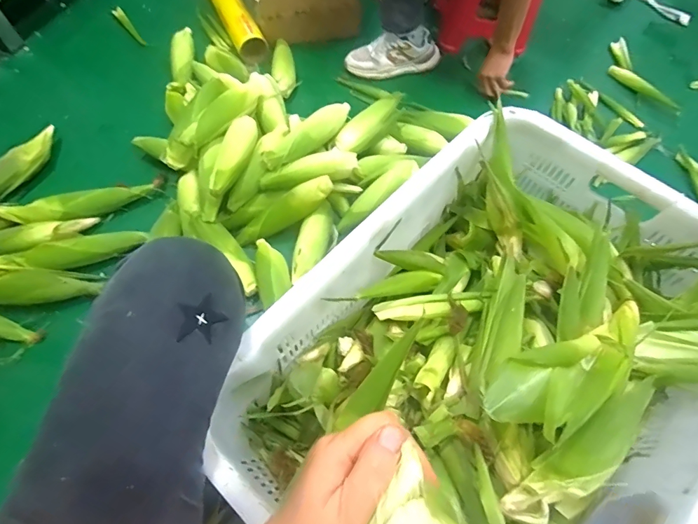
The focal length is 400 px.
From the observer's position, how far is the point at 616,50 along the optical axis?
126.7cm

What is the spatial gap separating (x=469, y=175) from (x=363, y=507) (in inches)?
23.11

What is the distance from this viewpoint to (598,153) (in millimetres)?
632

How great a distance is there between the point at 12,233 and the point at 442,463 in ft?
3.179

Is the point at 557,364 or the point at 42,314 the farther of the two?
the point at 42,314

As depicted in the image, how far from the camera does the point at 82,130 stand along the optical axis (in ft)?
3.663

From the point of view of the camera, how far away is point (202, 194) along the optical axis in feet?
2.864

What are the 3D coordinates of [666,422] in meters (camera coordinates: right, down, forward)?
(0.414, 0.210, 0.528)

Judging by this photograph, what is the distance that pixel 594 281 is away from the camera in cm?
55.6

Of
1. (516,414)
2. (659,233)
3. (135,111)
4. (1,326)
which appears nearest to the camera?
(516,414)

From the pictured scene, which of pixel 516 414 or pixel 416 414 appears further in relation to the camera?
pixel 416 414

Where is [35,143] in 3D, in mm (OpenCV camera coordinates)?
(-787, -296, 1015)

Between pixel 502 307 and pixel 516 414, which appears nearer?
pixel 516 414

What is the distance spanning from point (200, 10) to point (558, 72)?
114.4 cm

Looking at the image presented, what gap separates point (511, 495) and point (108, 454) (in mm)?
404

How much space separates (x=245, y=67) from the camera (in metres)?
1.140

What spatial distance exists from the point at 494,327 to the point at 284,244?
0.515 m

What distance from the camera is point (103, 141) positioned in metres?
1.114

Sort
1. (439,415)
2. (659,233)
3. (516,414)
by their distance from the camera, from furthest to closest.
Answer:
(659,233)
(439,415)
(516,414)

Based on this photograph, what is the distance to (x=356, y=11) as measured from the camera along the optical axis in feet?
4.116

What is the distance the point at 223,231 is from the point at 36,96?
78.0 centimetres

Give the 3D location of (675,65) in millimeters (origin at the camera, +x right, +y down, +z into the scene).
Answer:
(1021, -614, 1263)

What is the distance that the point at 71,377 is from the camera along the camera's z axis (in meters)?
0.349
